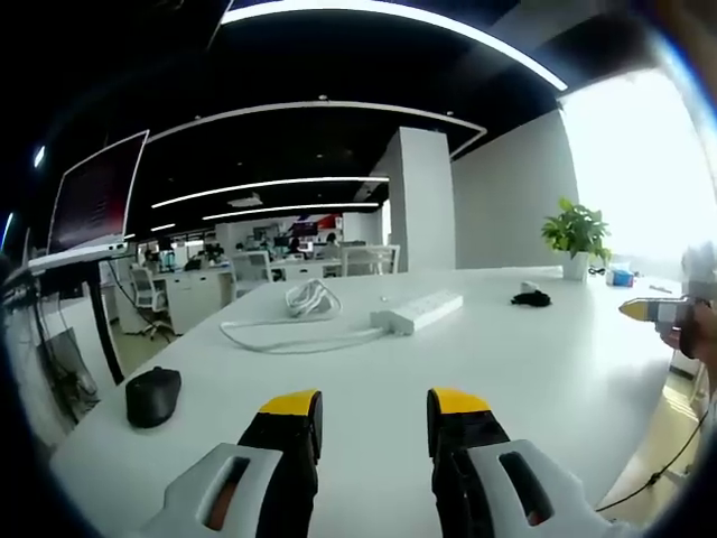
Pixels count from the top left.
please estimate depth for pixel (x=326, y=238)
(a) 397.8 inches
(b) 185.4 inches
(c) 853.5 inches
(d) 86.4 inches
(b)

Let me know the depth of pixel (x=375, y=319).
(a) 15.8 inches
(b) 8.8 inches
(a)

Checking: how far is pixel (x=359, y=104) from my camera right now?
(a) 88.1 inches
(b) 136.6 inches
(a)

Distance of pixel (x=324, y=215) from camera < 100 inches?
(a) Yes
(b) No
(b)

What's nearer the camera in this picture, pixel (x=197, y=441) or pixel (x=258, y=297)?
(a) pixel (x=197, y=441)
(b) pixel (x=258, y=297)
(a)

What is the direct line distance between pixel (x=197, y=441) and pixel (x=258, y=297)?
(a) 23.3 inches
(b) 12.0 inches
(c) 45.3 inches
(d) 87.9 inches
(a)

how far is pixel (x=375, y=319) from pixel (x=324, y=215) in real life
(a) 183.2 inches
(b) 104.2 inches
(a)

